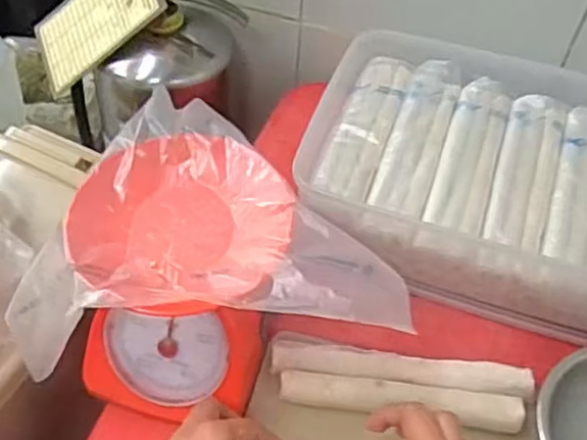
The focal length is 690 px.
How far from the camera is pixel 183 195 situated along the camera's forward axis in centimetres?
54.9

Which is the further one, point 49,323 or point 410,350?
point 410,350

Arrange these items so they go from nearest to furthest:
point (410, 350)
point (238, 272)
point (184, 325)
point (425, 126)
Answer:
point (238, 272) → point (184, 325) → point (410, 350) → point (425, 126)

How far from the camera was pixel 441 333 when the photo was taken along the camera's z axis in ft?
2.138

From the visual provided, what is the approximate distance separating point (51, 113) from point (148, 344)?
0.673 metres

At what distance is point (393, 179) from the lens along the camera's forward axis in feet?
2.193

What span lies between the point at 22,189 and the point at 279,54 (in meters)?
0.383

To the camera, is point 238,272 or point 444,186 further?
point 444,186

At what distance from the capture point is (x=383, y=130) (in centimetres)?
71.3

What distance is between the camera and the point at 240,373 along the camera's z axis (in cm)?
56.2

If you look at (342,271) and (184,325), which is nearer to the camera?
(342,271)

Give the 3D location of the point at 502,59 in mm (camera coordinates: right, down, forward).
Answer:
(228, -174, 752)

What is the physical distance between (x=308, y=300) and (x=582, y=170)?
365mm

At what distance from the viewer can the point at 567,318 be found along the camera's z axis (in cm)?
63.0

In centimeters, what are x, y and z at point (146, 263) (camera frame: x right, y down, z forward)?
(-10.9, 3.3, 50.6)

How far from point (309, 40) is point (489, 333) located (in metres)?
0.426

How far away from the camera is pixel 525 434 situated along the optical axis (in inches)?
22.15

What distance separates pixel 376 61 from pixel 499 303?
12.09 inches

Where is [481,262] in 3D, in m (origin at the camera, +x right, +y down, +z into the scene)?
(0.168, 0.038, 0.615)

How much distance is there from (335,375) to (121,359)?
0.180 m

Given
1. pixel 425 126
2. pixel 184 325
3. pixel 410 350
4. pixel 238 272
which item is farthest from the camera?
pixel 425 126

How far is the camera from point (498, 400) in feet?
1.863

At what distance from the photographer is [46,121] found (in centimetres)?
109.6
